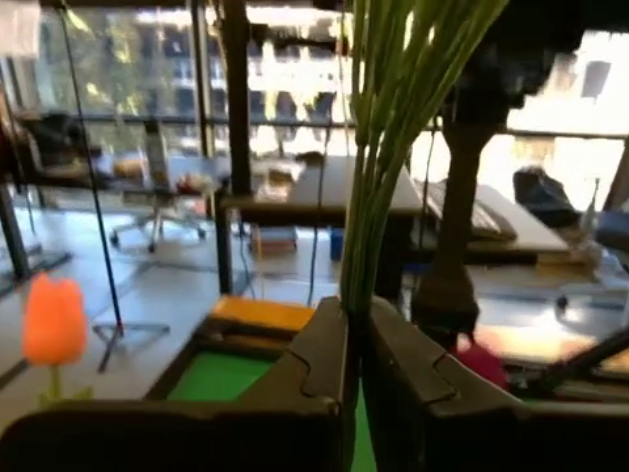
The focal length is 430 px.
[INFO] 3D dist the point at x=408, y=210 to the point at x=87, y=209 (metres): 3.49
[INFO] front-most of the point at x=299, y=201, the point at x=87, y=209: point at x=299, y=201
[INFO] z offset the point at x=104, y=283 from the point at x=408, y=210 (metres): 1.72
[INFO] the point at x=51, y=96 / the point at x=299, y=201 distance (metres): 3.31
